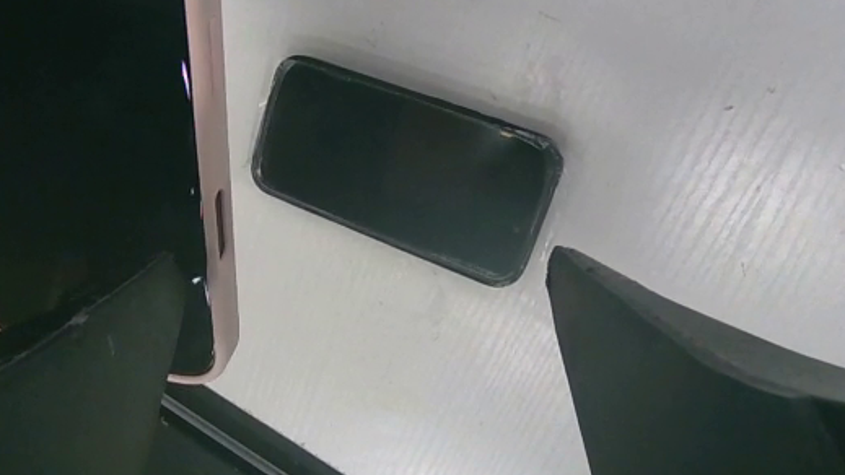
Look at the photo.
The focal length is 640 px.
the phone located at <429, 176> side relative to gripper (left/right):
Right.
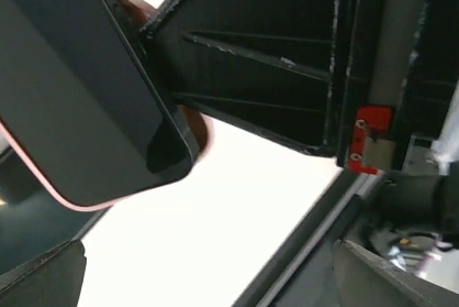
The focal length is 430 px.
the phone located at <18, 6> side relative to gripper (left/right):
Left.
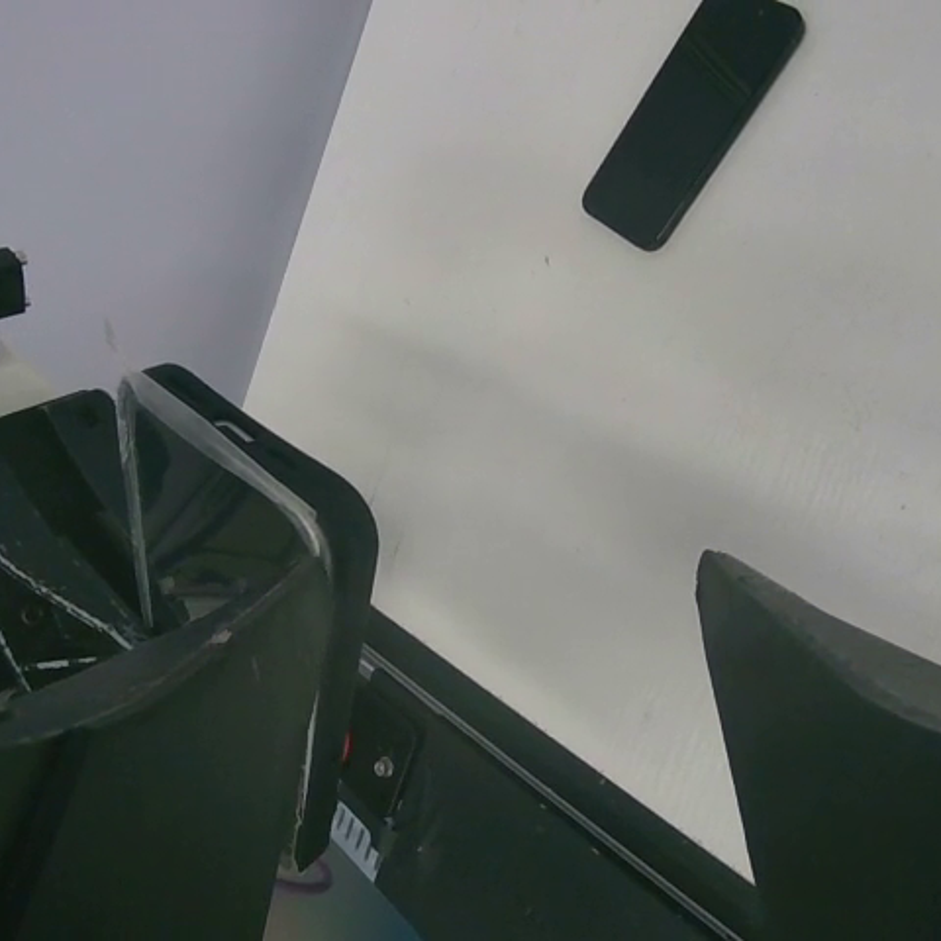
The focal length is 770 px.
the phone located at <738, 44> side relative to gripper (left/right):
Right.
